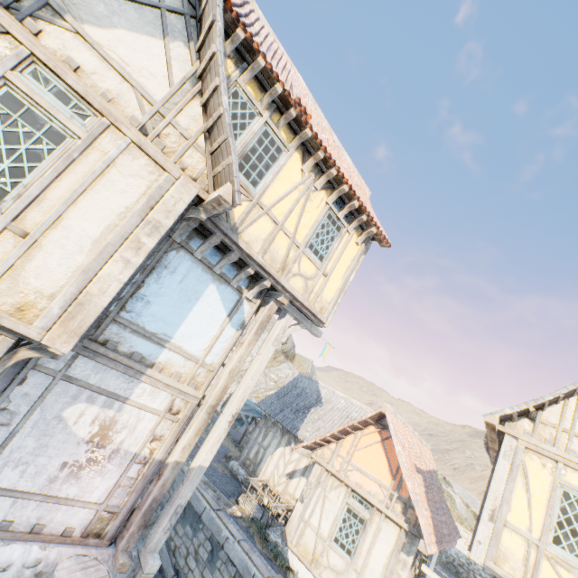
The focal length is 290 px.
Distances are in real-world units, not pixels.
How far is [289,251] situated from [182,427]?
4.44 metres

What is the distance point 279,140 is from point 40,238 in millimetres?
4671

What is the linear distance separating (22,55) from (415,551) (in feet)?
45.8

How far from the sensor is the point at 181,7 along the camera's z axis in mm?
4621

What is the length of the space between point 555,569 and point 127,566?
8711mm

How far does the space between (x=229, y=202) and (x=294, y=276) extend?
113 inches

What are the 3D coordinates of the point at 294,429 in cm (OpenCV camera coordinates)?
(30, 725, 1493)

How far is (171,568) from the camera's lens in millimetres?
10133

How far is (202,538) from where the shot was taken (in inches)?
404

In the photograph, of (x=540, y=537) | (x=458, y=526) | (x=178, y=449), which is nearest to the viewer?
(x=178, y=449)

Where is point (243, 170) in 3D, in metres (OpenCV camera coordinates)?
(-0.91, -2.37, 5.77)

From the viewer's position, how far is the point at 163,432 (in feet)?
19.3

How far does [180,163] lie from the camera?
184 inches

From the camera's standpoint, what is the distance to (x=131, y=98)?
169 inches

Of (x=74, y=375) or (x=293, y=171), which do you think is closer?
(x=74, y=375)

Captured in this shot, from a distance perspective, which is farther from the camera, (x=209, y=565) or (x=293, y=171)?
(x=209, y=565)

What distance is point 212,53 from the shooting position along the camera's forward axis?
14.0ft

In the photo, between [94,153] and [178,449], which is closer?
[94,153]

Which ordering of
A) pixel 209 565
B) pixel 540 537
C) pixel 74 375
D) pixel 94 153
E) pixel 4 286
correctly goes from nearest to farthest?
pixel 4 286 → pixel 94 153 → pixel 74 375 → pixel 540 537 → pixel 209 565

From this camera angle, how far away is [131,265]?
13.8 feet

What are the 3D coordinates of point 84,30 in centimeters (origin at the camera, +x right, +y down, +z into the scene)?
(-278, -352, 393)

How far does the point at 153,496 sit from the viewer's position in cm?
570

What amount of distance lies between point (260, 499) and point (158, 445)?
34.5ft
